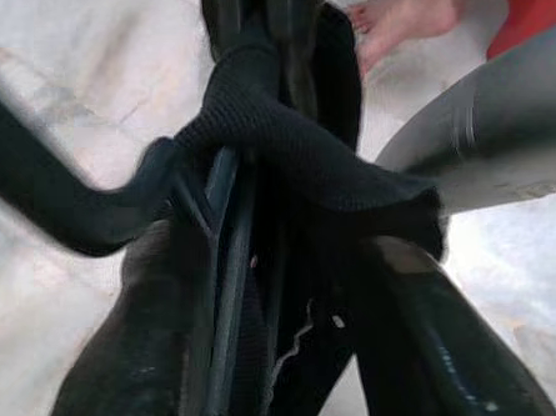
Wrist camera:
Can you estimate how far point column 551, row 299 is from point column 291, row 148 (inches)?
The real-world distance between point column 291, row 148 and point column 551, row 299 is approximately 36.8 inches.
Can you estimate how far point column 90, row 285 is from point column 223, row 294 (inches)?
The real-world distance between point column 223, row 294 and point column 90, row 285 is approximately 33.5 inches.
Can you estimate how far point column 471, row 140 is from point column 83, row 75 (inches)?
The real-world distance between point column 83, row 75 and point column 471, row 140 is approximately 35.6 inches.
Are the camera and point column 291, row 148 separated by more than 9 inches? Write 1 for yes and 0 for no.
0
